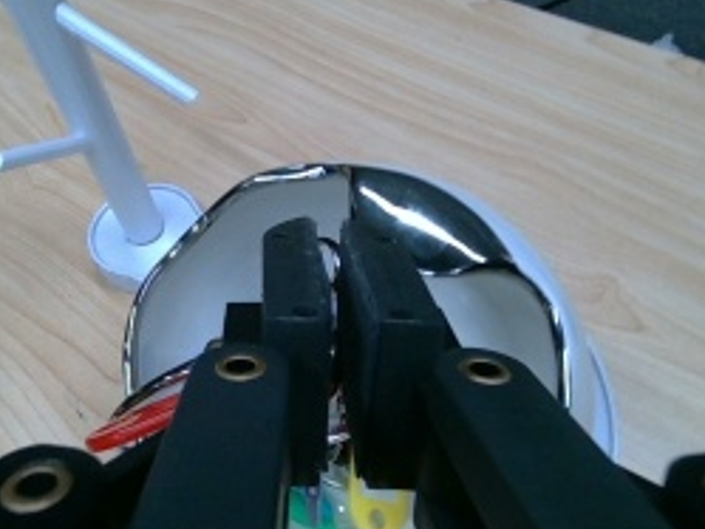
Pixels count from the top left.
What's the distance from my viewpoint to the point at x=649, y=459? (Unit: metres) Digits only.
0.244

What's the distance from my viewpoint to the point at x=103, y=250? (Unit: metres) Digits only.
0.290

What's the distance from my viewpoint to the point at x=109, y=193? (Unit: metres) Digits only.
0.261

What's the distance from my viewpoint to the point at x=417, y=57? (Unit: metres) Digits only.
0.375

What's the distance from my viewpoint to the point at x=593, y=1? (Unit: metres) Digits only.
1.436

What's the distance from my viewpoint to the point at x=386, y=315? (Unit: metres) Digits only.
0.080

